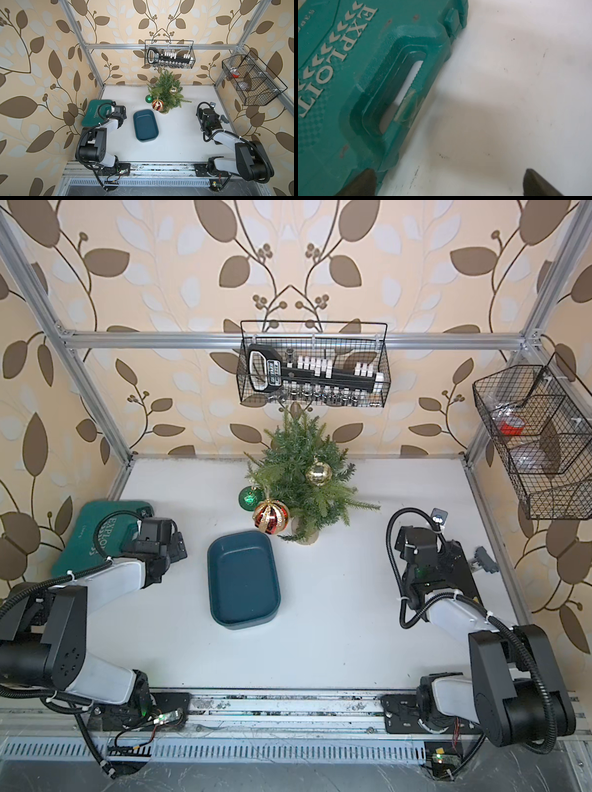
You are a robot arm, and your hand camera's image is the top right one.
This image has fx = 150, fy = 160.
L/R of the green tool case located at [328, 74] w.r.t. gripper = left
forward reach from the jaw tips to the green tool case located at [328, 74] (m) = 0.070
